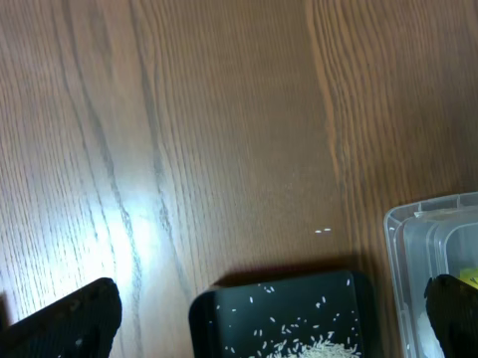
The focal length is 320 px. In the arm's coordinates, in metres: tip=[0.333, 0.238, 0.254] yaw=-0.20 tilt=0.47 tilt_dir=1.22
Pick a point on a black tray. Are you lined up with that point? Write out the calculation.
Black tray: at (279, 299)
Where the gripper would land: (252, 212)
Offset right in the image ≈ 0.031 m
Offset up in the image ≈ -0.097 m
Image right, in the arm's axes = (cos(yaw), sin(yaw)) = (cos(-0.20), sin(-0.20)) = (0.980, -0.199)
Image up, in the arm's axes = (-sin(yaw), cos(yaw)) = (0.199, 0.980)
Move = offset right × image right + offset up × image up = 0.031 × (0.980, -0.199) + (-0.097) × (0.199, 0.980) = (0.011, -0.101) m
New position = tip + move = (0.333, 0.238) + (0.011, -0.101) = (0.344, 0.137) m
Distance to move = √(0.011² + (-0.101)²) = 0.102 m
Lined up (within 0.02 m)? 0.102 ≥ 0.02, so no
